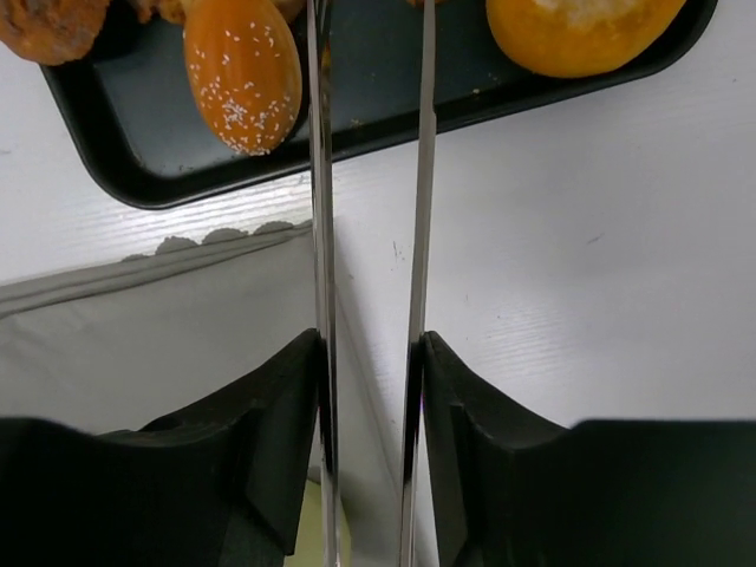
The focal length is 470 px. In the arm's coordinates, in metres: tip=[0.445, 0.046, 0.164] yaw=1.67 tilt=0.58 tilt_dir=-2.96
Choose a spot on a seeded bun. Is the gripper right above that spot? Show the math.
Seeded bun: pixel (242, 71)
Spot straight below the gripper: (394, 242)
Error right in the picture ≈ -0.066 m
Error up in the picture ≈ 0.093 m
Picture right, in the arm's axes = (cos(yaw), sin(yaw)) = (cos(1.67), sin(1.67)) = (-0.099, 0.995)
Picture up, in the arm's axes = (-sin(yaw), cos(yaw)) = (-0.995, -0.099)
Move = error right · picture right + error up · picture up = -0.066 · (-0.099, 0.995) + 0.093 · (-0.995, -0.099) = (-0.086, -0.075) m
Target = tip + move = (0.445, 0.046) + (-0.086, -0.075) = (0.359, -0.029) m
Length of the move = √((-0.086)² + (-0.075)²) = 0.114 m
Lined up (within 0.02 m)? 0.114 ≥ 0.02, so no
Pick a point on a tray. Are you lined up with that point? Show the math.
Tray: pixel (378, 102)
Spot straight below the gripper: (394, 242)
Error right in the picture ≈ -0.008 m
Error up in the picture ≈ 0.083 m
Picture right, in the arm's axes = (cos(yaw), sin(yaw)) = (cos(1.67), sin(1.67)) = (-0.099, 0.995)
Picture up, in the arm's axes = (-sin(yaw), cos(yaw)) = (-0.995, -0.099)
Move = error right · picture right + error up · picture up = -0.008 · (-0.099, 0.995) + 0.083 · (-0.995, -0.099) = (-0.082, -0.016) m
Target = tip + move = (0.445, 0.046) + (-0.082, -0.016) = (0.363, 0.030) m
Length of the move = √((-0.082)² + (-0.016)²) = 0.084 m
Lined up (within 0.02 m)? 0.084 ≥ 0.02, so no
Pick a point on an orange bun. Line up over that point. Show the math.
Orange bun: pixel (579, 31)
Spot straight below the gripper: (394, 242)
Error right in the picture ≈ 0.090 m
Error up in the picture ≈ 0.112 m
Picture right, in the arm's axes = (cos(yaw), sin(yaw)) = (cos(1.67), sin(1.67)) = (-0.099, 0.995)
Picture up, in the arm's axes = (-sin(yaw), cos(yaw)) = (-0.995, -0.099)
Move = error right · picture right + error up · picture up = 0.090 · (-0.099, 0.995) + 0.112 · (-0.995, -0.099) = (-0.120, 0.078) m
Target = tip + move = (0.445, 0.046) + (-0.120, 0.078) = (0.325, 0.124) m
Length of the move = √((-0.120)² + 0.078²) = 0.143 m
Already lined up (within 0.02 m)? 0.143 ≥ 0.02, so no
